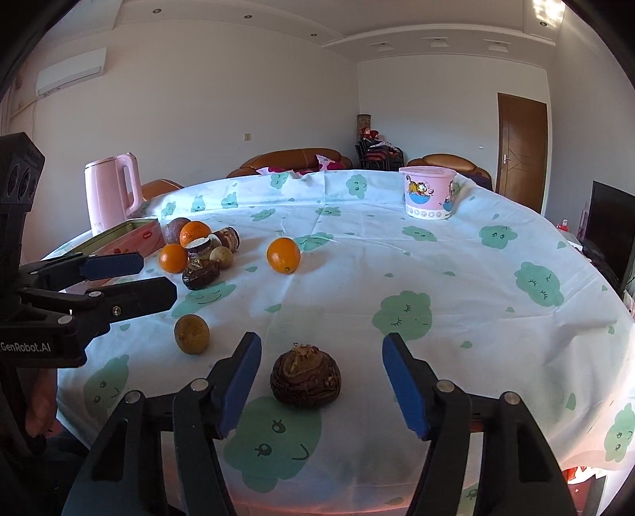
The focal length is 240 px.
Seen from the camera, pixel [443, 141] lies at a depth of 3.3 m.
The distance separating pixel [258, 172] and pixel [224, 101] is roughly 1.0 m.
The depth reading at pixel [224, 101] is 2.2 m.
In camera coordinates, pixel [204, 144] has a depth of 2.2 m.
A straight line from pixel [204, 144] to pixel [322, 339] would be 2.8 m long.
